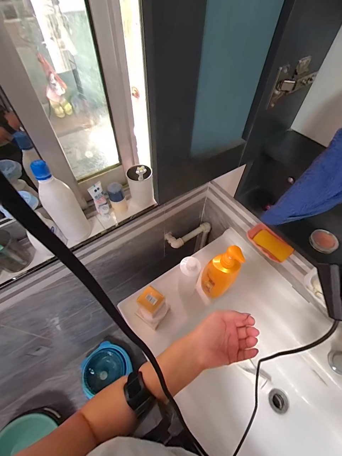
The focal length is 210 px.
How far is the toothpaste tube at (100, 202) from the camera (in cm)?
61.3
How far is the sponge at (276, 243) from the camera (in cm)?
63.3
